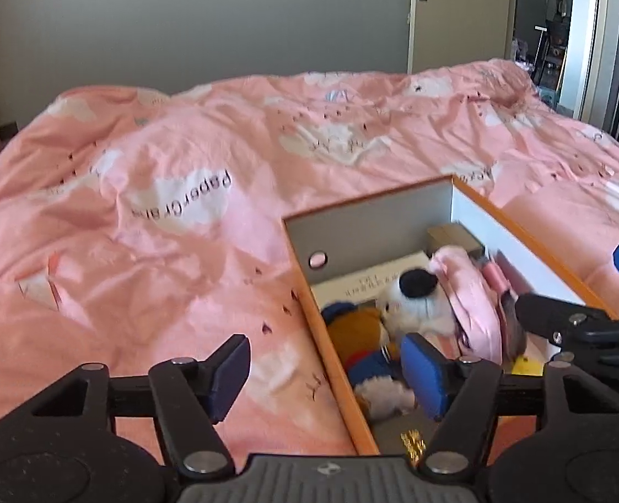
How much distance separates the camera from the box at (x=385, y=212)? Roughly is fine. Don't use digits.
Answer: eighteen inches
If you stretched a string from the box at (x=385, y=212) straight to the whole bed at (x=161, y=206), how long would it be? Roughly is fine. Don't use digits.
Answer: fourteen inches
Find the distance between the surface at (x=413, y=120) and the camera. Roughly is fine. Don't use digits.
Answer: thirty-eight inches
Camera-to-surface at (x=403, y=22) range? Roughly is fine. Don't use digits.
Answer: eighty-two inches
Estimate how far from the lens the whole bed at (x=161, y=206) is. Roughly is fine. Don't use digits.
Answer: twenty-four inches
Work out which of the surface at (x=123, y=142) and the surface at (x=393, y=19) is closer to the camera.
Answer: the surface at (x=123, y=142)
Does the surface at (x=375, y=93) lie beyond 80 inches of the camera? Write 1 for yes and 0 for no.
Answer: 0
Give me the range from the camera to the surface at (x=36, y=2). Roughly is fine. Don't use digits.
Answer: fifty-six inches
